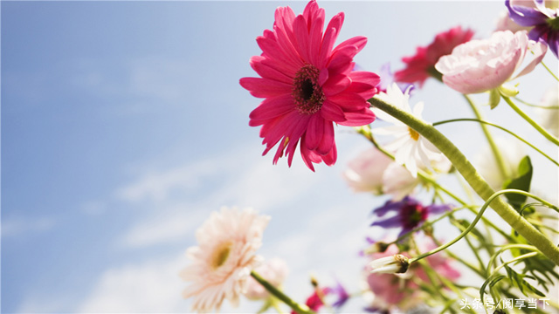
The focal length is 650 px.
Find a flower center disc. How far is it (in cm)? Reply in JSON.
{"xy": [307, 90], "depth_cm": 34.9}
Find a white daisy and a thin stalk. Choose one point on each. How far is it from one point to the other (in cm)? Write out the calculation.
White daisy: at (405, 134), depth ≈ 39.2 cm
Thin stalk: at (473, 178), depth ≈ 32.9 cm
Difference across the image ≈ 3.3 cm
Depth difference = 39.2 - 32.9 = 6.3 cm
Total distance = √(difference across the image² + depth difference²) = √(3.3² + 6.3²) = 7.1 cm
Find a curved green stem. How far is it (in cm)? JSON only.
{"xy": [490, 140], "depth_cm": 50.0}
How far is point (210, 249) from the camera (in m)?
0.560
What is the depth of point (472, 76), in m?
0.336
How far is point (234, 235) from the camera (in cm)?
54.9
